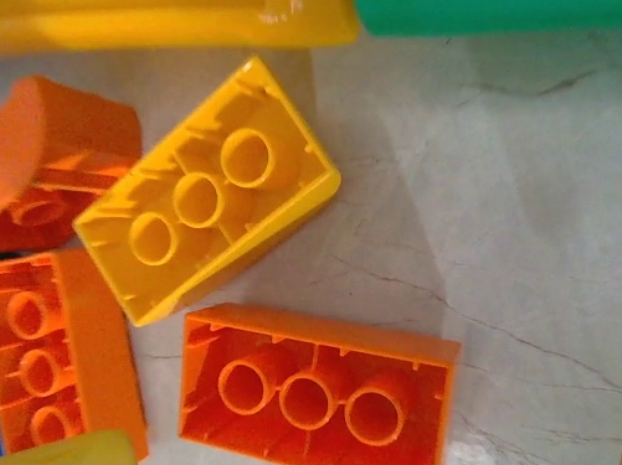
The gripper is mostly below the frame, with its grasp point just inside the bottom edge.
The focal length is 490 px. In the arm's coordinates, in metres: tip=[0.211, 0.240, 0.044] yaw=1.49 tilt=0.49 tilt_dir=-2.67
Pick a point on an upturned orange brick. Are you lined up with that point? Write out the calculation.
Upturned orange brick: at (315, 398)
Going straight down, the gripper lands at: (392, 428)
Gap right in the picture ≈ -0.019 m
Gap up in the picture ≈ 0.004 m
Picture right, in the arm's axes = (cos(yaw), sin(yaw)) = (cos(1.49), sin(1.49)) = (0.081, 0.997)
Picture up, in the arm's axes = (-sin(yaw), cos(yaw)) = (-0.997, 0.081)
Move = gap right × picture right + gap up × picture up = -0.019 × (0.081, 0.997) + 0.004 × (-0.997, 0.081) = (-0.006, -0.019) m
New position = tip + move = (0.211, 0.240) + (-0.006, -0.019) = (0.205, 0.221) m
Length of the move = √((-0.006)² + (-0.019)²) = 0.01992 m
Lined up (within 0.02 m)? 0.01992 < 0.02, so yes
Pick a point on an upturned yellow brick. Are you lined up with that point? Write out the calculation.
Upturned yellow brick: at (207, 194)
Going straight down, the gripper lands at: (392, 428)
Gap right in the picture ≈ -0.045 m
Gap up in the picture ≈ 0.053 m
Picture right, in the arm's axes = (cos(yaw), sin(yaw)) = (cos(1.49), sin(1.49)) = (0.081, 0.997)
Picture up, in the arm's axes = (-sin(yaw), cos(yaw)) = (-0.997, 0.081)
Move = gap right × picture right + gap up × picture up = -0.045 × (0.081, 0.997) + 0.053 × (-0.997, 0.081) = (-0.056, -0.041) m
New position = tip + move = (0.211, 0.240) + (-0.056, -0.041) = (0.155, 0.199) m
Length of the move = √((-0.056)² + (-0.041)²) = 0.069 m
Lined up (within 0.02 m)? 0.069 ≥ 0.02, so no
